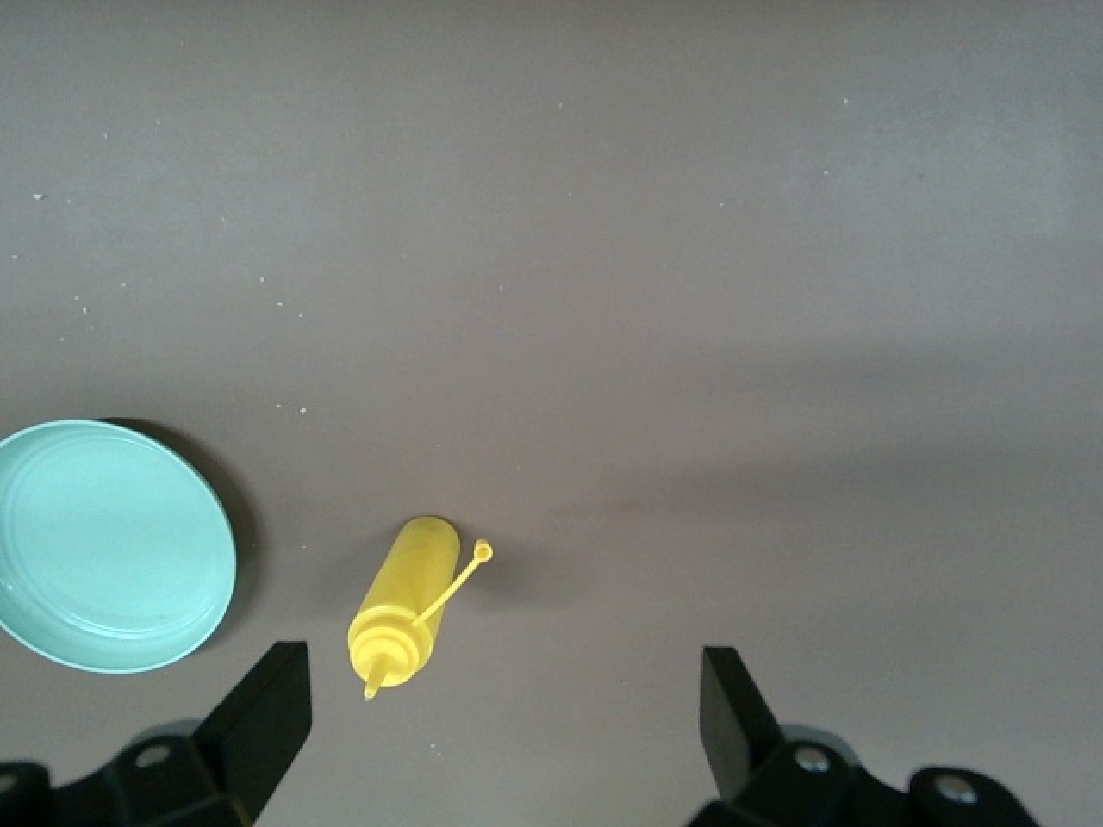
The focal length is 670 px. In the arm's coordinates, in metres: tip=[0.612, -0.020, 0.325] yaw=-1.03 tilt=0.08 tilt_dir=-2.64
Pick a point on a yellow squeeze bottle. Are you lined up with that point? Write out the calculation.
Yellow squeeze bottle: pixel (397, 624)
Spot straight below the gripper: (537, 409)
Error right in the image ≈ -0.076 m
Error up in the image ≈ -0.094 m
Image right, in the arm's axes = (cos(yaw), sin(yaw)) = (cos(-1.03), sin(-1.03)) = (0.515, -0.857)
Image up, in the arm's axes = (-sin(yaw), cos(yaw)) = (0.857, 0.515)
Move = error right × image right + error up × image up = -0.076 × (0.515, -0.857) + (-0.094) × (0.857, 0.515) = (-0.120, 0.017) m
New position = tip + move = (0.612, -0.020) + (-0.120, 0.017) = (0.492, -0.003) m
Distance to move = √((-0.120)² + 0.017²) = 0.121 m
Lined up (within 0.02 m)? 0.121 ≥ 0.02, so no
